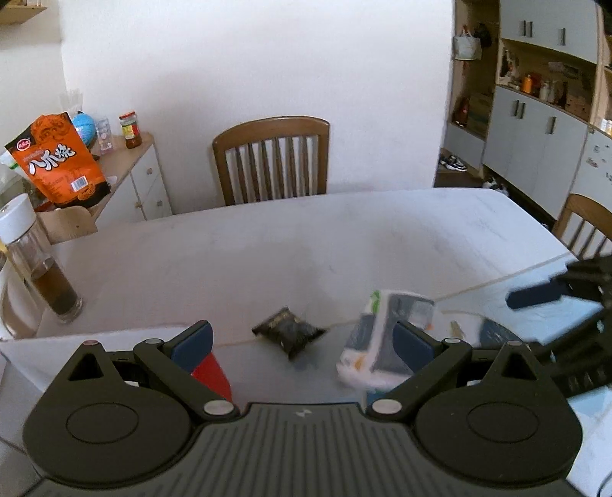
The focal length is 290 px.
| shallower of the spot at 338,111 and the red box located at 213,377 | The red box located at 213,377 |
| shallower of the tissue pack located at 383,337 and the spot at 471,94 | The tissue pack located at 383,337 |
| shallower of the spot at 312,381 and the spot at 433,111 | The spot at 312,381 |
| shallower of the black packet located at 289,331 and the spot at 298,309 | The black packet located at 289,331 |
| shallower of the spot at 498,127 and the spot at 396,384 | The spot at 396,384 |
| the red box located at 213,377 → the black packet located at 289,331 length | 10.1 centimeters |
